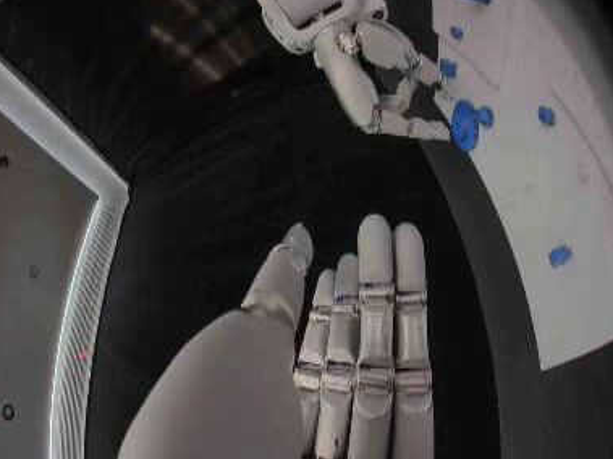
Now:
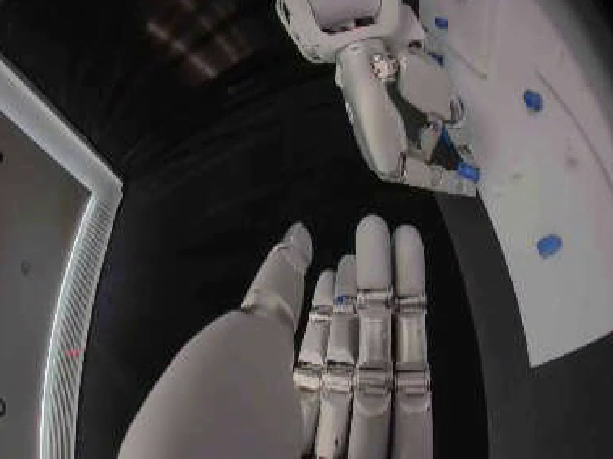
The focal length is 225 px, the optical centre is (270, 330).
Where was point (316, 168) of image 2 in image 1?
[323, 170]
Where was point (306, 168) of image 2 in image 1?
[313, 170]
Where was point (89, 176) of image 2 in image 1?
[95, 180]
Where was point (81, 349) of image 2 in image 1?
[89, 352]
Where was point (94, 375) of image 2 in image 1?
[102, 378]
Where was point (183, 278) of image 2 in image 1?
[192, 281]
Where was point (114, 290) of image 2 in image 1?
[121, 293]
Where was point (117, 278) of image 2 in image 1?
[124, 281]
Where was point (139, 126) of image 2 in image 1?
[145, 130]
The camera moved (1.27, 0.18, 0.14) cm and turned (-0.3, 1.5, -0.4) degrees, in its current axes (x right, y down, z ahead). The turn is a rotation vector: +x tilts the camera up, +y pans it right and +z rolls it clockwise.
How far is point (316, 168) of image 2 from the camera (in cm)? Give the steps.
Same point in image 1: (323, 170)
Lens distortion: too large to triangulate
Depth ≈ 80.5 cm
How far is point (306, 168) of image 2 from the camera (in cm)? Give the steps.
Same point in image 1: (313, 170)
Lens distortion: too large to triangulate
Depth ≈ 82.4 cm
